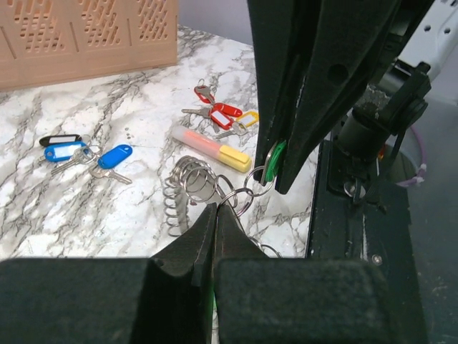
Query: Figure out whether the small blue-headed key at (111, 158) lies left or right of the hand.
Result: Left.
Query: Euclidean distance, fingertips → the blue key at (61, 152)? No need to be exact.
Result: Around 28 cm.
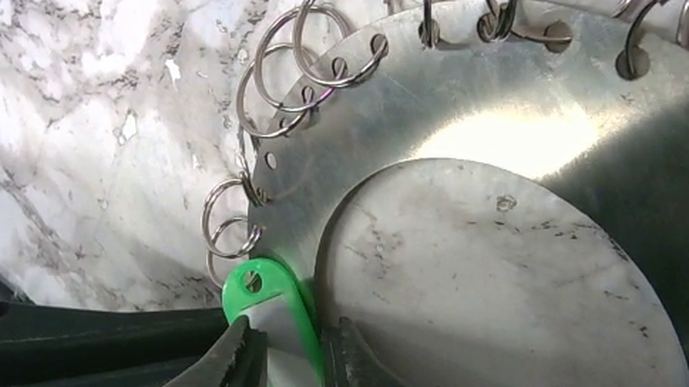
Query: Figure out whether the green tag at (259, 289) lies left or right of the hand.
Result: Left.
